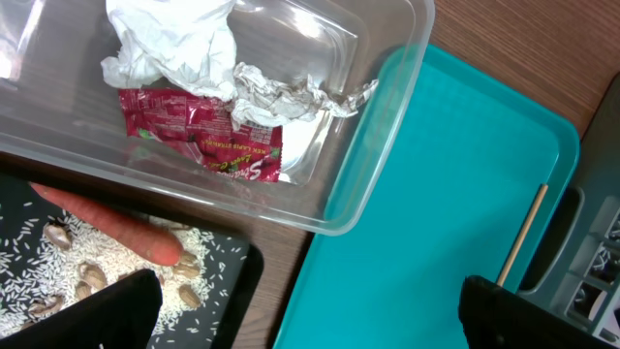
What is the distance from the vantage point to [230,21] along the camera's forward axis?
10.72 inches

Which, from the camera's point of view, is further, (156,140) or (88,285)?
(88,285)

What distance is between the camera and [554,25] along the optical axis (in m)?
0.370

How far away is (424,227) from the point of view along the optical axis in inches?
14.78

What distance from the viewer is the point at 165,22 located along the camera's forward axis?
23.4cm

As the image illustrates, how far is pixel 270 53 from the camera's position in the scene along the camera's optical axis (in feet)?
0.945

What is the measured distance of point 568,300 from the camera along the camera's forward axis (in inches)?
14.79

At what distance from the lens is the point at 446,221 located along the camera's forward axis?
0.382m

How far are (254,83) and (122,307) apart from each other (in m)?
0.209

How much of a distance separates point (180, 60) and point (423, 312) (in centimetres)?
39.4

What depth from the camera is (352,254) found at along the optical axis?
0.356 metres

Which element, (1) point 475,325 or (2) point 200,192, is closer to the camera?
(1) point 475,325

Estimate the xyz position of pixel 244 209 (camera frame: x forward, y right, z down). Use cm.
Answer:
(21.4, -4.5, 2.3)

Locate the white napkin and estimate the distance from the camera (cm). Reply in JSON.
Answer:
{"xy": [174, 44], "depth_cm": 23.9}

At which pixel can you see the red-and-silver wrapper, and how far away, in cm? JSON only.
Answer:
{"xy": [209, 136], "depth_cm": 27.0}

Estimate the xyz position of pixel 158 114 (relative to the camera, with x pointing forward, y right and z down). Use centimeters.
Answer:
(24.9, -12.1, -4.8)

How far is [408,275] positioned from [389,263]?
1.30 inches

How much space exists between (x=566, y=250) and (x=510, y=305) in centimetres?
42.4

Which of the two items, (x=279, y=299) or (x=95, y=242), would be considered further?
(x=279, y=299)
